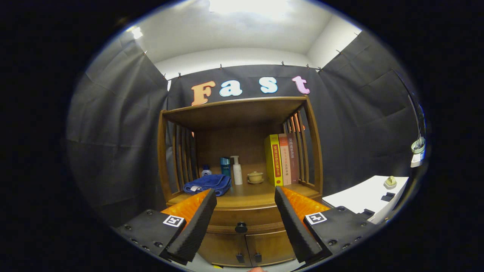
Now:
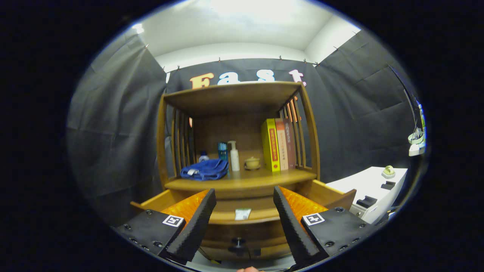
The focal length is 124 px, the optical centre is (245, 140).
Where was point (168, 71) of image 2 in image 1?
[169, 79]
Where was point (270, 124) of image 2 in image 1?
[273, 140]
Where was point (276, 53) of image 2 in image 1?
[278, 58]
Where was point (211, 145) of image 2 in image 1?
[213, 159]
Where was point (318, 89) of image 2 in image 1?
[321, 96]
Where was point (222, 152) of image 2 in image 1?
[225, 167]
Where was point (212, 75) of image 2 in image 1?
[214, 84]
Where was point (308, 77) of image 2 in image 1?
[312, 84]
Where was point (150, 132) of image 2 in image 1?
[152, 142]
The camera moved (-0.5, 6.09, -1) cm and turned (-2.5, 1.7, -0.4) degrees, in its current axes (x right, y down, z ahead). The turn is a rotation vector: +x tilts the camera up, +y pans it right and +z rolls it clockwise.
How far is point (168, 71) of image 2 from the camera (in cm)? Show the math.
Match in image 1: (169, 79)
Lens distortion: too large to triangulate
Estimated depth ≈ 112.6 cm
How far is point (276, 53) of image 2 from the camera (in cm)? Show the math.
Match in image 1: (278, 58)
Lens distortion: too large to triangulate
Estimated depth ≈ 121.5 cm
